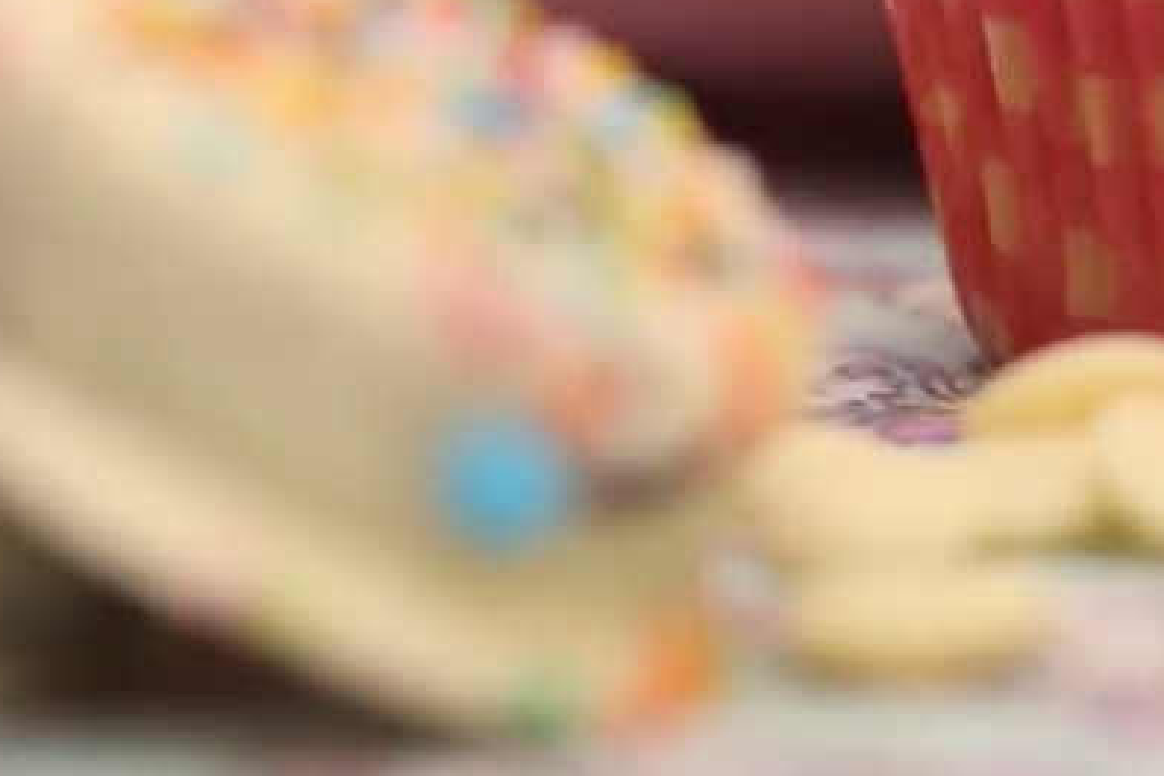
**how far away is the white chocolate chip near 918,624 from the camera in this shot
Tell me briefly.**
About 32.8 centimeters from the camera.

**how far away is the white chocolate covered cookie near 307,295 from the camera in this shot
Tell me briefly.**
About 30.8 centimeters from the camera.

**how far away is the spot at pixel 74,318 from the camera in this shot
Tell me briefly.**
About 31.1 centimeters from the camera.

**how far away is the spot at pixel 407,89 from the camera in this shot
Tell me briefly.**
About 32.4 centimeters from the camera.

